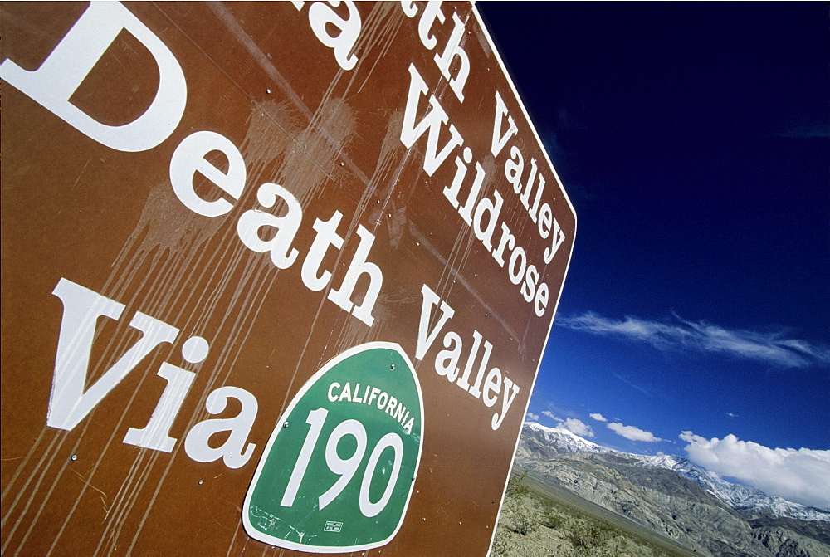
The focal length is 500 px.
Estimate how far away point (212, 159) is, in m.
1.010
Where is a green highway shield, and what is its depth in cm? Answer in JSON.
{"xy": [342, 456], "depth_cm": 132.6}
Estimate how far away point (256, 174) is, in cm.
109.4
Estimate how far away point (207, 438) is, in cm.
101.2
